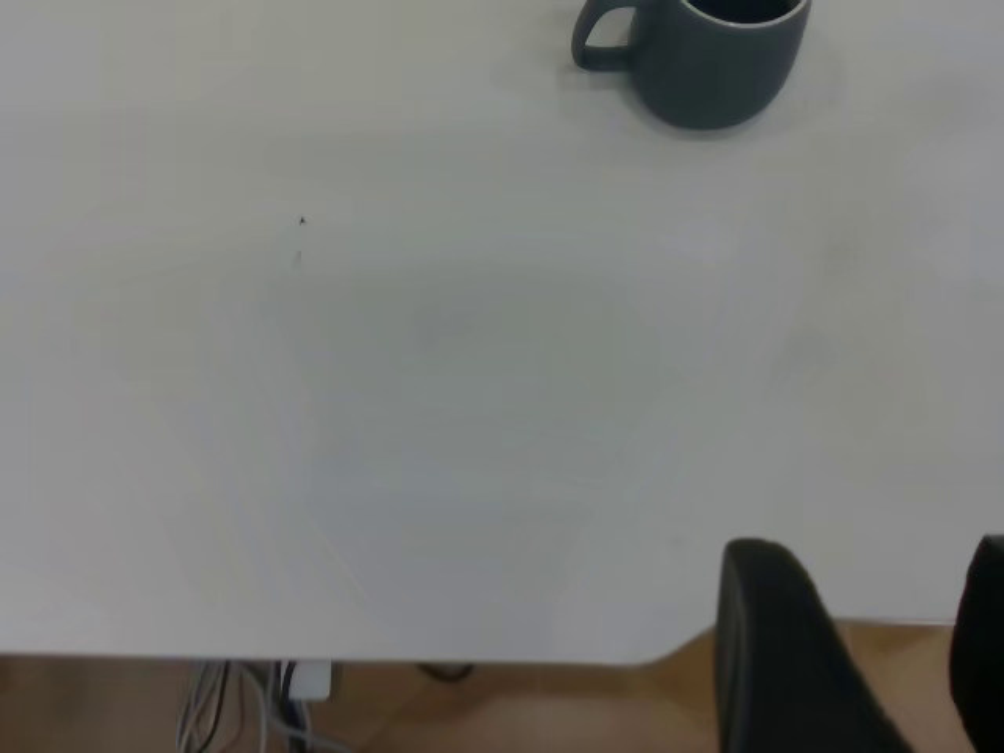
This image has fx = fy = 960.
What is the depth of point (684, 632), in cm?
46.8
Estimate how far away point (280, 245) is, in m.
0.525
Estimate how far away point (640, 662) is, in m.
0.463
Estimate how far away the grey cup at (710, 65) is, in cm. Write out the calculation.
Physical span ~ 12.0 cm
Edges: (579, 65), (793, 65)
Span in the image = 793 - 579 = 214 px
Depth = focal length * physical span / span in the image = 960 * 12.0 / 214 = 53.8 cm
